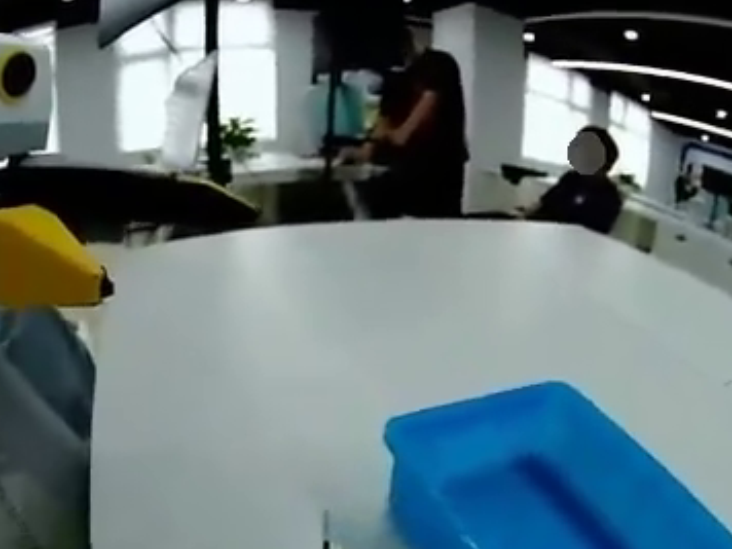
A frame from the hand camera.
Q: Estimate the distance from the camera to the blue container at (527,510).
1: 19.7 cm
2: 12.5 cm
A: 1: 19.7 cm
Q: Distance of the table at (221,385) from the lens?
1: 7.4 cm
2: 29.8 cm
3: 59.9 cm
4: 14.9 cm
A: 2: 29.8 cm
Q: Find the distance between the point at (521,270) and the camera.
1: 63.8 cm
2: 39.9 cm
A: 1: 63.8 cm
